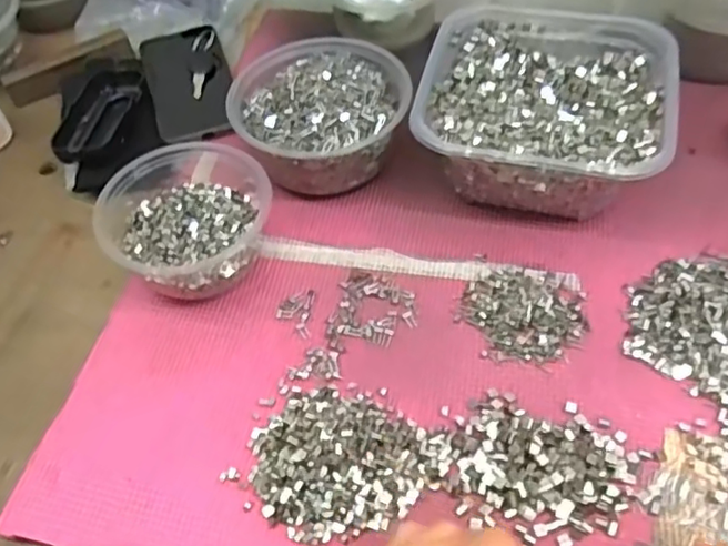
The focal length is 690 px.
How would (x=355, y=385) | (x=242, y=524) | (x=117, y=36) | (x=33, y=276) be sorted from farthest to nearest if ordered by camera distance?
(x=117, y=36) → (x=33, y=276) → (x=355, y=385) → (x=242, y=524)

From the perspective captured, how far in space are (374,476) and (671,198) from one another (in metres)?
0.304

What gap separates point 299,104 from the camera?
0.500 meters

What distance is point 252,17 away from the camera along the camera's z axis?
2.282ft

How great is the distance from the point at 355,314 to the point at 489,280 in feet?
0.316

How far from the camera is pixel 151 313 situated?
479mm

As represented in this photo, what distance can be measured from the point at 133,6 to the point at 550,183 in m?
0.478

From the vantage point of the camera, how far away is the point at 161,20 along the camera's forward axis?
0.701 metres

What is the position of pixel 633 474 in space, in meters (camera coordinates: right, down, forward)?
(0.151, 0.113, 0.386)

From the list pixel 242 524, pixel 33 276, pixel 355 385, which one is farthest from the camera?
pixel 33 276

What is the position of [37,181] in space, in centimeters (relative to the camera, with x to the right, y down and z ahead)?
(-27.5, -7.7, 57.9)

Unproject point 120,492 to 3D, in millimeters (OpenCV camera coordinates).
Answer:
(-142, 128, 403)

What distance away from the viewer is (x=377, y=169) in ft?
1.733

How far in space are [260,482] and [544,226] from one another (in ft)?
0.881

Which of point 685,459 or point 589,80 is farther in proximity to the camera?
point 589,80

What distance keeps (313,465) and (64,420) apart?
0.165 meters

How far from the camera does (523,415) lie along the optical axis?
411 millimetres

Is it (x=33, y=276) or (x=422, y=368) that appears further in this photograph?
(x=33, y=276)

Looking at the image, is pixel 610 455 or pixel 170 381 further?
pixel 170 381

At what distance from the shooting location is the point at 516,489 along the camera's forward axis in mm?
383

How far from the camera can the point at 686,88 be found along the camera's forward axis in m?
0.581

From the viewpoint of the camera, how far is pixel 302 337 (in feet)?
1.505
